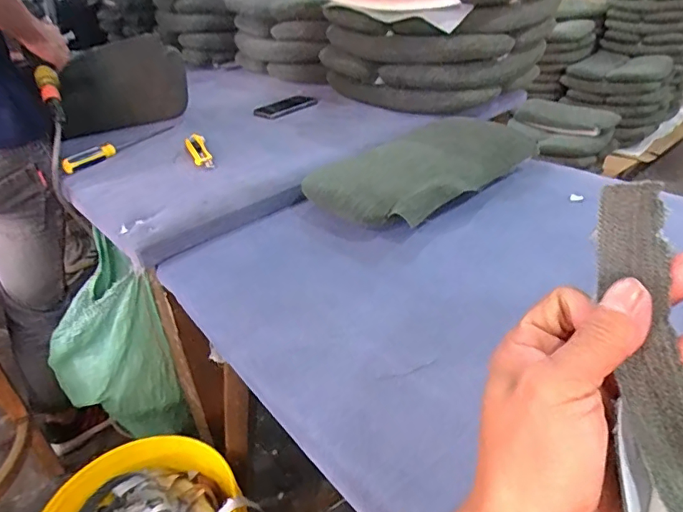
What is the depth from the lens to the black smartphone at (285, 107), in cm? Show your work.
Edge pixels: (255, 116), (313, 97)
True size across the line of sight ≈ 15.1 cm
Size in pixels = √((313 - 255)² + (116 - 97)²) = 61 px
Focal length ≈ 490 px
Depth = focal length · true size / size in pixels = 490 · 15.1 / 61 = 121.3 cm
